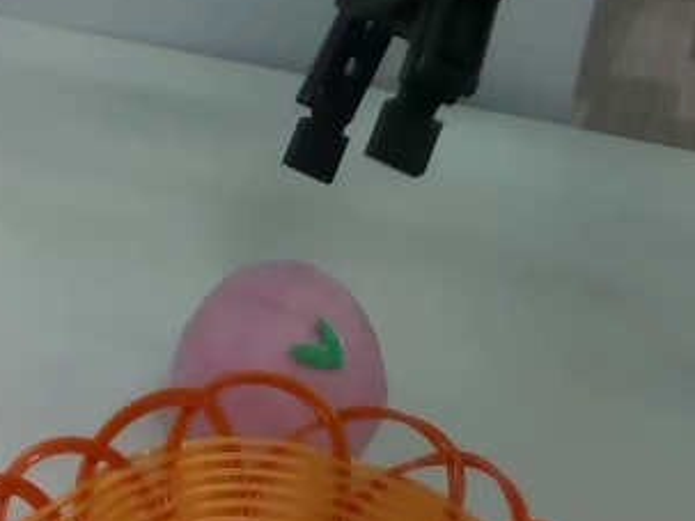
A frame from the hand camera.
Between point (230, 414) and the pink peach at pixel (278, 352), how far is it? The actual distance between the pink peach at pixel (278, 352) and point (230, 414) is close to 21 millimeters.
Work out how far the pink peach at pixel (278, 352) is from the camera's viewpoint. The pink peach at pixel (278, 352) is at a depth of 370 millimeters.
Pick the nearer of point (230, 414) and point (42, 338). Out of point (230, 414) and point (42, 338), closest to the camera is point (230, 414).
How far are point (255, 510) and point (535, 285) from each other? A straight line from point (255, 510) to point (535, 285) would be 267 millimeters long.
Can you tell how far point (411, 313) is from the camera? The scene depth at point (411, 313) is 539 millimeters.
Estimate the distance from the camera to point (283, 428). Point (283, 428) sits 371 millimeters from the camera.
